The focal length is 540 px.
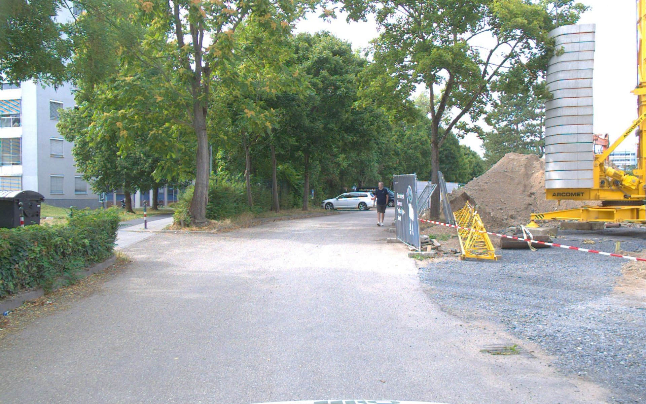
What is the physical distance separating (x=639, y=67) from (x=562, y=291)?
496 inches

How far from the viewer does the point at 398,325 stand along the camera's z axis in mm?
6456

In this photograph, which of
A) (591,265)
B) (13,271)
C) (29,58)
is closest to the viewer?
(13,271)

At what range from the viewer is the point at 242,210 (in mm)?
25386

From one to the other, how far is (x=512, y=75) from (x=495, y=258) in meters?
7.19

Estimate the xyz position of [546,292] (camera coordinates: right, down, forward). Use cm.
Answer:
(357, 146, 888)

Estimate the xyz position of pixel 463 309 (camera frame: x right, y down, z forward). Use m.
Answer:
(1.89, 1.48, 7.60)

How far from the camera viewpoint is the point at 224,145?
70.1ft

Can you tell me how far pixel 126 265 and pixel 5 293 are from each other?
4294 millimetres

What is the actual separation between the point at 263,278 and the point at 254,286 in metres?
0.81

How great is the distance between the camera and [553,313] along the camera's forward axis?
24.5ft

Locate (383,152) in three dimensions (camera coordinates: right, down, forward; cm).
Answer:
(586, -465, 5727)

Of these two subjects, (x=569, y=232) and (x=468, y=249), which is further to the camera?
(x=569, y=232)

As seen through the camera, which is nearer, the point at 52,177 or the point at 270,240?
the point at 270,240

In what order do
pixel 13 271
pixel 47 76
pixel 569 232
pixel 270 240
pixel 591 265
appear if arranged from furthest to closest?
pixel 569 232 → pixel 270 240 → pixel 591 265 → pixel 47 76 → pixel 13 271

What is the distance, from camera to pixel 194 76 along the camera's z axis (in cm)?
1979

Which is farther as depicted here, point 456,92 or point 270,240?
point 456,92

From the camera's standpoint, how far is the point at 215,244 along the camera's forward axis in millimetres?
15685

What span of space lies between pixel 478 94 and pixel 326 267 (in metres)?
11.6

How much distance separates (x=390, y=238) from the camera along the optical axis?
55.1 feet

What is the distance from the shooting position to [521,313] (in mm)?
7390

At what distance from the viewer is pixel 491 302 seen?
808 centimetres

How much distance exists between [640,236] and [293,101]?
1468 centimetres
